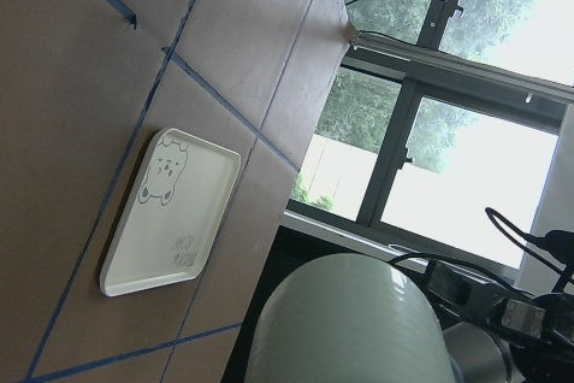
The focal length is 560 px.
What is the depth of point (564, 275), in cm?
47.1
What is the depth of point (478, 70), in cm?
139.1
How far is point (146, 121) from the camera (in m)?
0.669
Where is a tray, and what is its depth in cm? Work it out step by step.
Location: (160, 247)
Opposite edges: (145, 288), (200, 138)
Apparent size = √((200 − 145)² + (288 − 138)²) = 160 px
Actual size ≈ 22.6 cm
Distance from the camera = focal length × actual size / apparent size = 560 × 22.6 / 160 = 79.1 cm
